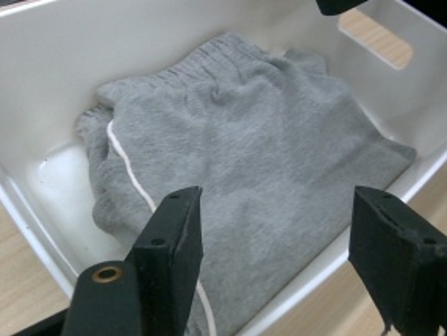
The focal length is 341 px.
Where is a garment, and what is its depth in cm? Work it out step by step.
Pixel: (255, 133)
Opposite edges: (147, 75), (318, 252)
Size in the image = sqrt((318 - 147)**2 + (252 - 75)**2) = 246 px
Physical size ~ 17.2 cm
Distance from the camera = focal length * physical size / size in the image = 341 * 17.2 / 246 = 23.8 cm
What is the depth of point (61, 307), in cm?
19.0
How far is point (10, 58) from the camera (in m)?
0.19
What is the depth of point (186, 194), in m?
0.10
